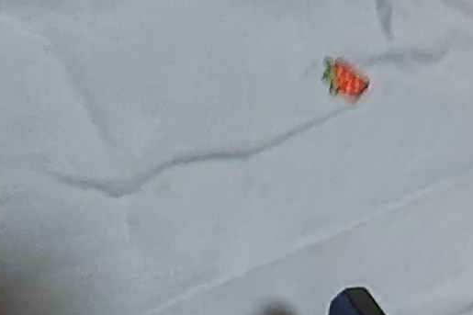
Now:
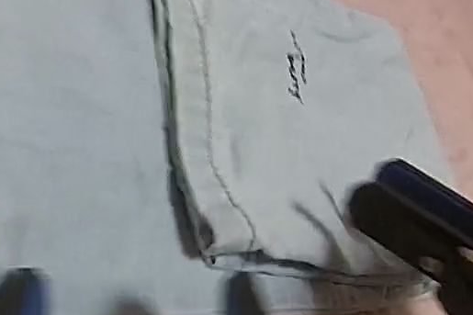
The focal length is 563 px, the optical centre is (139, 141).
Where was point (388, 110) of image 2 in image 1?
[383, 92]
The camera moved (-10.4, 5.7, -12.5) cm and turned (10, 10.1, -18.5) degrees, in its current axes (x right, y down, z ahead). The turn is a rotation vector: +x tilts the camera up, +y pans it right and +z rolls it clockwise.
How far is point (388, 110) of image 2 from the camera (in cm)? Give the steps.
In image 1: (383, 92)
Lens distortion: too large to triangulate
Depth ≈ 32.0 cm
